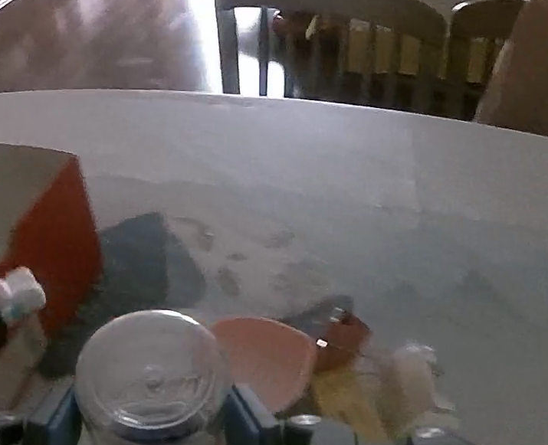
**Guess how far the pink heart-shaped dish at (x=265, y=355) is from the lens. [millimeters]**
352 millimeters

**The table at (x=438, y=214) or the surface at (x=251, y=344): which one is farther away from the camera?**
The table at (x=438, y=214)

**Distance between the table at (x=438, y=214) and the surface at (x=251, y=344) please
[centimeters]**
24.6 centimeters

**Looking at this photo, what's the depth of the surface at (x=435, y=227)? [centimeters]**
50.3 centimeters

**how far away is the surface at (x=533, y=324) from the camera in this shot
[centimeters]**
41.9 centimeters

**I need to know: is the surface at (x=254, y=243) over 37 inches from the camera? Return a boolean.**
False

